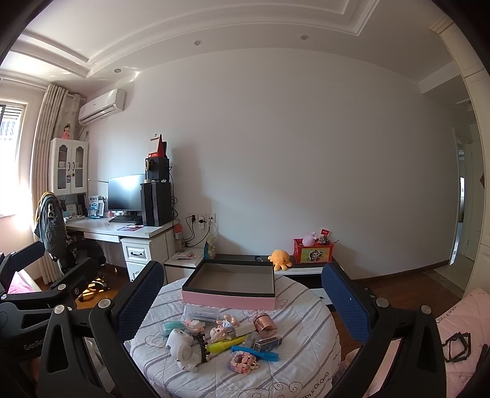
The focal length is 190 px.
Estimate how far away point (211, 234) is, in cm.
177.6
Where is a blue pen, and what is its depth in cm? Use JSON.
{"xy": [255, 352], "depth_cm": 31.2}
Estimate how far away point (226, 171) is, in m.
1.719
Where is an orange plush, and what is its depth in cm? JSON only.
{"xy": [278, 259], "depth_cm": 145.1}
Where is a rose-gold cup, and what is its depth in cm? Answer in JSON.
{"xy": [265, 322], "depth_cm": 39.2}
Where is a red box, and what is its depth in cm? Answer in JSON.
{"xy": [312, 251], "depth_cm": 149.6}
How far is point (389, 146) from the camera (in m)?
1.507
